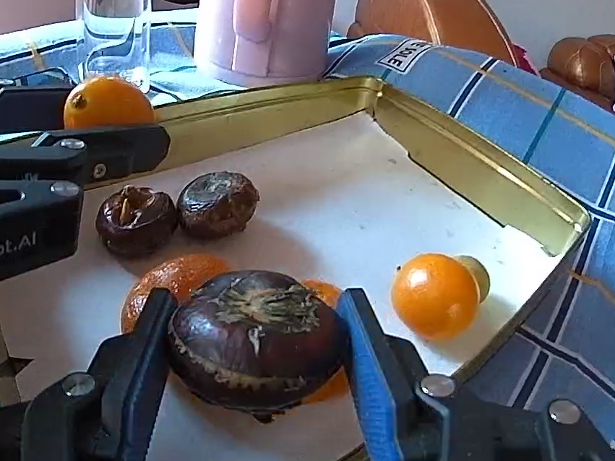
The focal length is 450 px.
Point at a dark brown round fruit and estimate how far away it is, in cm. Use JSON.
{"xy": [218, 204], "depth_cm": 20.9}
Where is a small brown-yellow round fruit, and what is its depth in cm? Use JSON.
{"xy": [102, 100], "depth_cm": 15.2}
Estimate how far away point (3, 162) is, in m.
0.104
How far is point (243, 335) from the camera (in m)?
0.092
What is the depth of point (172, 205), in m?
0.207
